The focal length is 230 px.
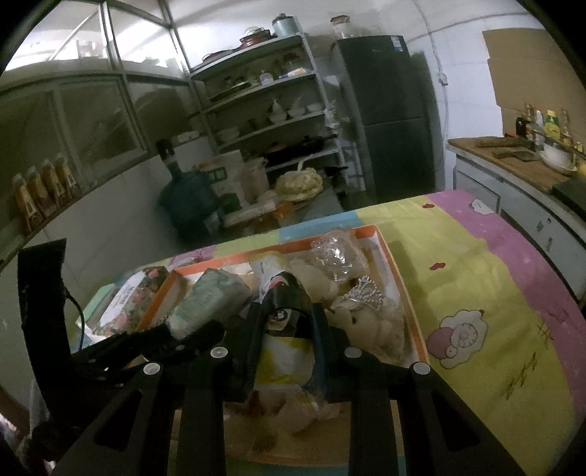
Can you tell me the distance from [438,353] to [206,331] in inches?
7.24

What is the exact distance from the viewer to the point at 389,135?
4.779 ft

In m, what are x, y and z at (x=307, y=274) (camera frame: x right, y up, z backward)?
(0.017, -0.021, -0.200)

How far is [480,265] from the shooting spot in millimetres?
176

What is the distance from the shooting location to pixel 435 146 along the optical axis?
150.2 cm

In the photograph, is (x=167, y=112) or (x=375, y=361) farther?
(x=167, y=112)

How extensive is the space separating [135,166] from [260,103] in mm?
1347

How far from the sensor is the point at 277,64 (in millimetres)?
1542

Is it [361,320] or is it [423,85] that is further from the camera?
[423,85]

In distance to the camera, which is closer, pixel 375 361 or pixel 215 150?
pixel 375 361

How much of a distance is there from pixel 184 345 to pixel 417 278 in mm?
218

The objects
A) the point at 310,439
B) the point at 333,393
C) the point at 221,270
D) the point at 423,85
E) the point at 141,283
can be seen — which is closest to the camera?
the point at 333,393

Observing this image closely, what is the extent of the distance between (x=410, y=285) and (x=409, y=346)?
2.97 inches

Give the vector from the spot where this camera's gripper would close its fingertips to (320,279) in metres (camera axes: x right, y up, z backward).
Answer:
(0.027, 0.011, -0.066)

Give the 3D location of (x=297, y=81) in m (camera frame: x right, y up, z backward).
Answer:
(0.079, 1.437, -1.535)

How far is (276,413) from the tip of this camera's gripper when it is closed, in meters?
0.085

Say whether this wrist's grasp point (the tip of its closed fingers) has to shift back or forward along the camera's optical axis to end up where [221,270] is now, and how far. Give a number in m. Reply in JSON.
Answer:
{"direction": "forward", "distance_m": 0.092}

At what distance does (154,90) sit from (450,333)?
1876 millimetres

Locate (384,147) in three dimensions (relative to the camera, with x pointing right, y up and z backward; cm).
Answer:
(74.5, 80.1, -151.6)

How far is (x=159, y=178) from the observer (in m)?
0.981

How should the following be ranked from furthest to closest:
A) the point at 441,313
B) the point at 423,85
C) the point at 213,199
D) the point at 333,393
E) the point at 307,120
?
the point at 307,120 > the point at 423,85 > the point at 213,199 > the point at 441,313 > the point at 333,393

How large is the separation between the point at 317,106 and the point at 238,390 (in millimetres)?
1931

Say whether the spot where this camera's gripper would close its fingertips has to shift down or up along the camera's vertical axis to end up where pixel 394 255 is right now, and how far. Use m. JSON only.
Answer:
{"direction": "up", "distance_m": 0.031}

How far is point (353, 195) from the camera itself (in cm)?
207.6

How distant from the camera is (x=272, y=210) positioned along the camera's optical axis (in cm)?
95.9

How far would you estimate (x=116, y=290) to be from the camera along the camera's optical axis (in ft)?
0.936

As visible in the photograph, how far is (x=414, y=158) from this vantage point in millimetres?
1570
